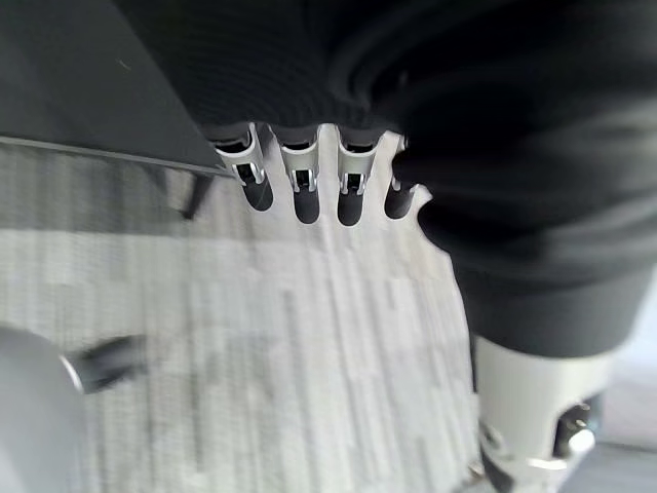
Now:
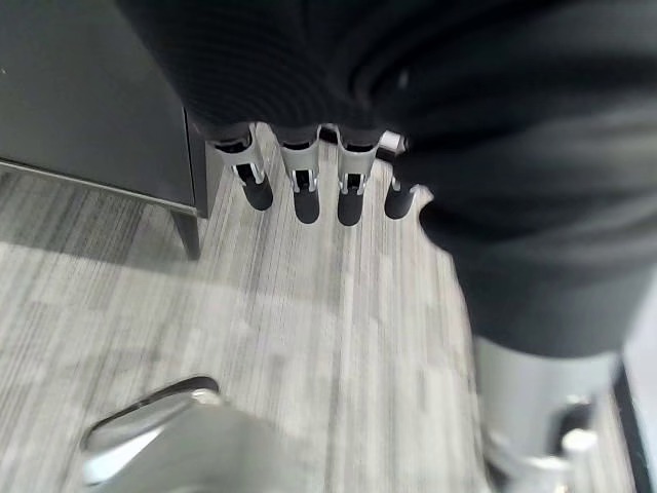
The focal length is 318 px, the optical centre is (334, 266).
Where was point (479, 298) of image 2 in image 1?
on the gripper
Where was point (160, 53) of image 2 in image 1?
on the gripper
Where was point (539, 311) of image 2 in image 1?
on the gripper
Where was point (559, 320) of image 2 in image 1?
on the gripper
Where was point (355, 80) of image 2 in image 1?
on the gripper
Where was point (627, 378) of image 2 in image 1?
hidden
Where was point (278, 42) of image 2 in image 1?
on the gripper
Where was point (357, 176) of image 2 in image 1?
on the gripper
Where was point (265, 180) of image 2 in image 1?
on the gripper
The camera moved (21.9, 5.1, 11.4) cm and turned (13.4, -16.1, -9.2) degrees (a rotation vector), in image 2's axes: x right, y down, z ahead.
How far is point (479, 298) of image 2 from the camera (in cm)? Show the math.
Same point in image 1: it moves with the camera, so can't triangulate
Depth by eye ≈ 7.7 cm
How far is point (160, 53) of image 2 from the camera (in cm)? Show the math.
Same point in image 1: it moves with the camera, so can't triangulate
Depth by eye ≈ 7.0 cm
